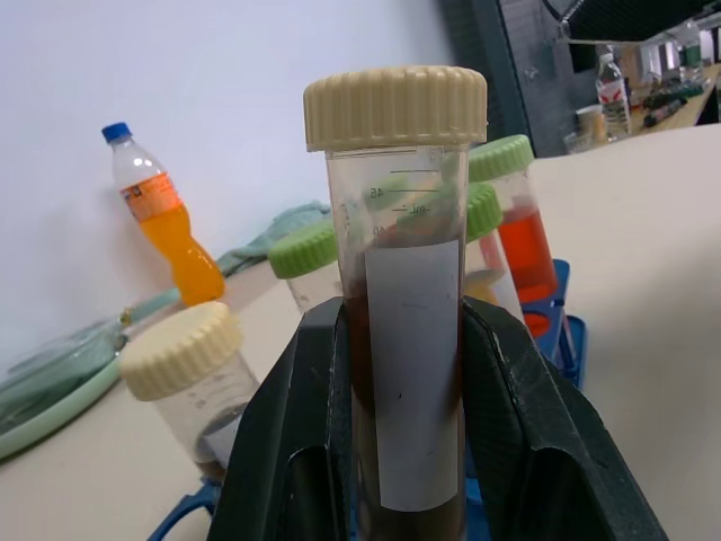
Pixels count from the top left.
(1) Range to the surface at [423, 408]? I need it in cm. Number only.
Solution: 8.4
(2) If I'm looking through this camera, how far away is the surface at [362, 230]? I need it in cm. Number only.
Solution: 7.9
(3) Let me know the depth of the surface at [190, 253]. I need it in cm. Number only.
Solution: 59.8
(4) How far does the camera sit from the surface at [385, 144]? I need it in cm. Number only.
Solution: 7.2
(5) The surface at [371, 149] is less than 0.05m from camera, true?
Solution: no
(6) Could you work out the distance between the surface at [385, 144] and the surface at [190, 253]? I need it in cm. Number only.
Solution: 57.7
